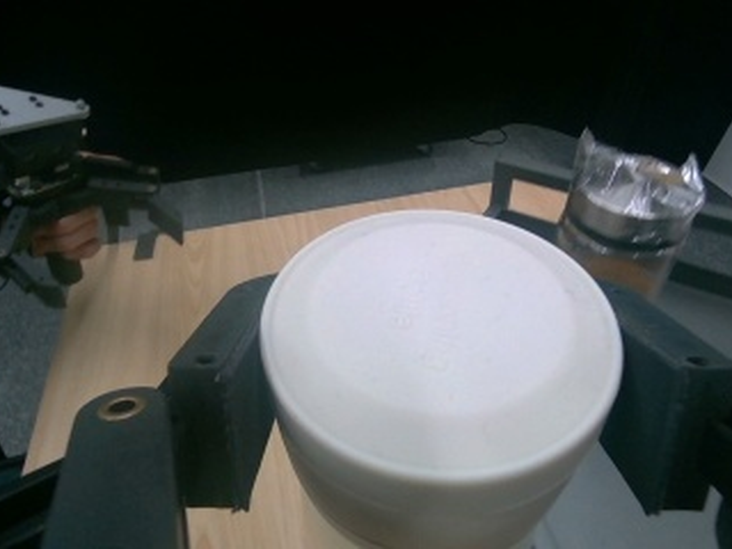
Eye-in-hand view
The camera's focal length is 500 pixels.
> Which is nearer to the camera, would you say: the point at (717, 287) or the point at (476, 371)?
point at (476, 371)
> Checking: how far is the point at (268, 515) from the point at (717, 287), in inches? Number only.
18.5
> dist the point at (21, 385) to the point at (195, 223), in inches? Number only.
23.8
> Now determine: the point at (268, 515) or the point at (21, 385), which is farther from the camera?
point at (21, 385)
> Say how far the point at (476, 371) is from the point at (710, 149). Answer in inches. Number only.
75.9
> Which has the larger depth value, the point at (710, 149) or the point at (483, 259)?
point at (710, 149)
